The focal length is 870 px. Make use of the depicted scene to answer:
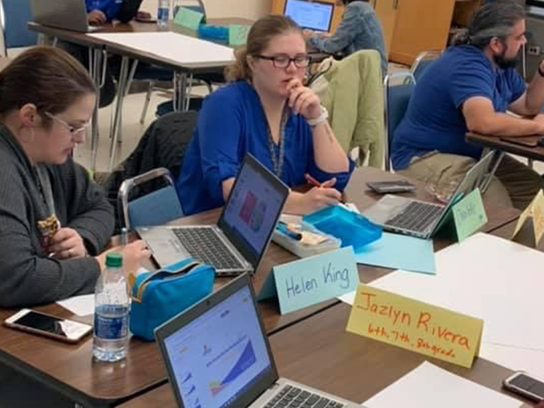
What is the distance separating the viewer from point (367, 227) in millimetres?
2075

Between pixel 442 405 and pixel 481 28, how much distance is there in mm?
2308

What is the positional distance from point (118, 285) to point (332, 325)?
421 millimetres

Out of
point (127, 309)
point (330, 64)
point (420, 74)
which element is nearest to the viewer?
point (127, 309)

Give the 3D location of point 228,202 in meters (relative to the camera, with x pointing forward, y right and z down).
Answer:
(2.05, -0.10, 0.00)

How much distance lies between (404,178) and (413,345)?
1.09m

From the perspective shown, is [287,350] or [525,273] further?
[525,273]

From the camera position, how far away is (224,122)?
2374 millimetres

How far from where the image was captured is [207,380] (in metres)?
1.25

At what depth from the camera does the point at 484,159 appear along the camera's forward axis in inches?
94.5

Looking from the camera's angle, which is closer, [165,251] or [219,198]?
[165,251]

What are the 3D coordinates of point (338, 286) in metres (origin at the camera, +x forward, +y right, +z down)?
(1.82, 0.14, 0.17)

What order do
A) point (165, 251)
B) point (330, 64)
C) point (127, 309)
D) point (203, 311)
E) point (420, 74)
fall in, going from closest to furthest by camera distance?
1. point (203, 311)
2. point (127, 309)
3. point (165, 251)
4. point (330, 64)
5. point (420, 74)

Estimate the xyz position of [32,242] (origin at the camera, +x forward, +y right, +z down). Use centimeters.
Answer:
(171, -47, 8)

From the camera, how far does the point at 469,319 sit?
5.16 feet

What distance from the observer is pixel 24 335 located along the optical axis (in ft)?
4.95

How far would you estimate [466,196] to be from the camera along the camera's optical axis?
2.26 metres

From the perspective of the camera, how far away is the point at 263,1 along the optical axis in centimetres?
744

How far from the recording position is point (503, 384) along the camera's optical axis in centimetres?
153

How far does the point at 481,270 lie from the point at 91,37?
2.69 meters

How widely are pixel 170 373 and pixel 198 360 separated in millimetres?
73

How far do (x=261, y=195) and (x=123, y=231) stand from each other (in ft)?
1.08

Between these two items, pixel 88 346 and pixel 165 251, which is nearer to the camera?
pixel 88 346
